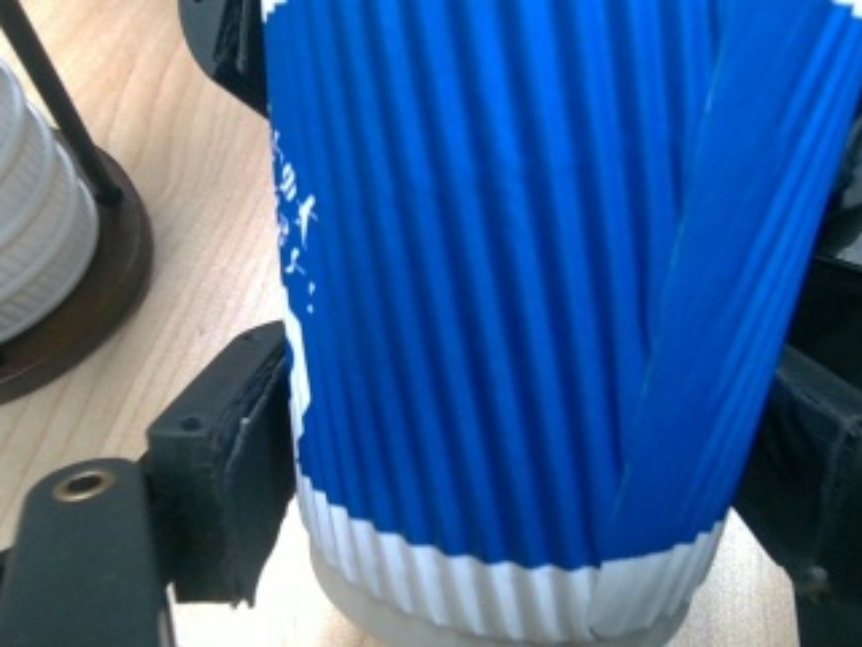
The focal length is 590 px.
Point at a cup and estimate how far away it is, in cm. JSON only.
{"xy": [502, 300], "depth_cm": 5.1}
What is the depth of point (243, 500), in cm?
7.1
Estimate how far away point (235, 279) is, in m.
0.199
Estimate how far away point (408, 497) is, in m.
0.061
